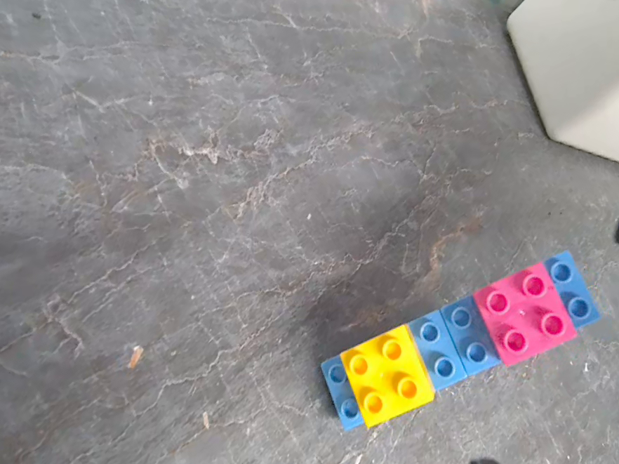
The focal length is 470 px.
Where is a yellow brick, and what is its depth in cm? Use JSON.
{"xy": [386, 370], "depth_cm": 21.3}
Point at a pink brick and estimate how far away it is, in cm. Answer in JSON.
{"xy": [526, 317], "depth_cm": 20.1}
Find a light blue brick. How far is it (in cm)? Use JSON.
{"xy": [465, 323], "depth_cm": 21.5}
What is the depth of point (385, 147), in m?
0.348
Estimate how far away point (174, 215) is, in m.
0.233
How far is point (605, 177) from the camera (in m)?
0.564
